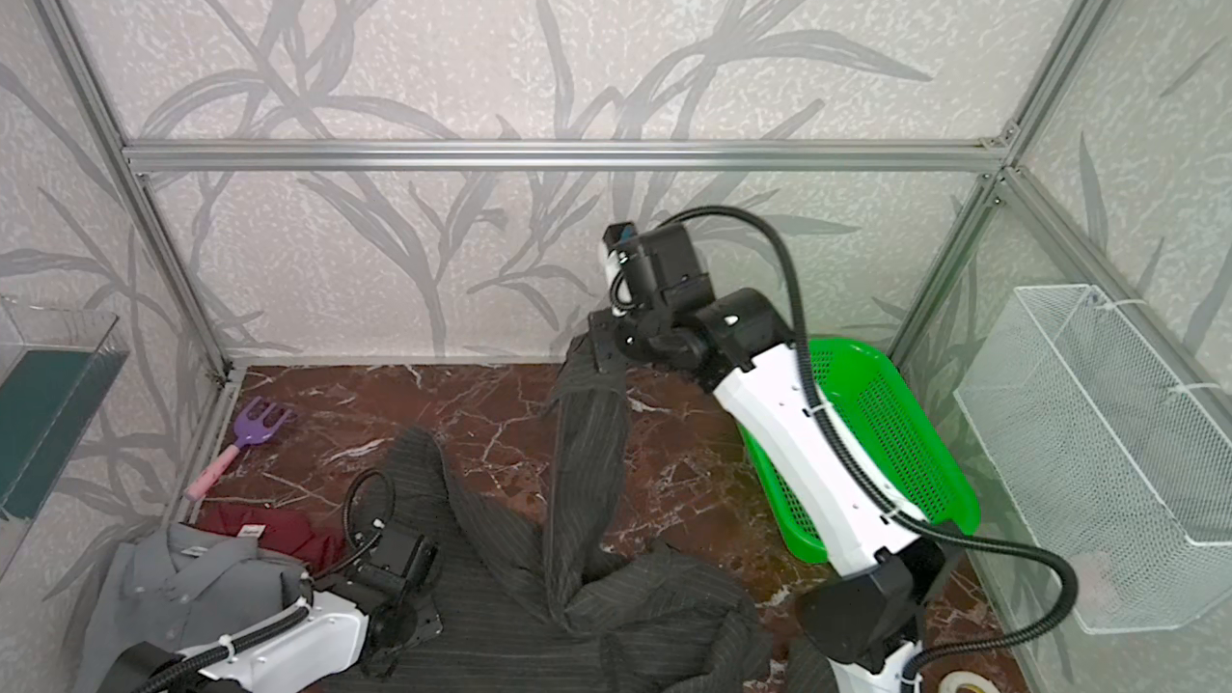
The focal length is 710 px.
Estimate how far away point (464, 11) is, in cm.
85.5
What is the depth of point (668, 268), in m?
0.62
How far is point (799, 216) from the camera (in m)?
1.08
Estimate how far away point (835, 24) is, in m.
0.87
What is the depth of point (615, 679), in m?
0.87
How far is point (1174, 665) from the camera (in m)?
0.75
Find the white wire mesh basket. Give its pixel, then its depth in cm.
(1162, 535), 62.1 cm
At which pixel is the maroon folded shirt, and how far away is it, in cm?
(288, 532), 101.8 cm
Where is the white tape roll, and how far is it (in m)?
(954, 681), 0.884 m
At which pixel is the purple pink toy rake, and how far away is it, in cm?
(252, 426), 114.7 cm
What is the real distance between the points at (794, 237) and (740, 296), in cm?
60.3
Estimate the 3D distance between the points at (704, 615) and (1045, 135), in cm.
76.8
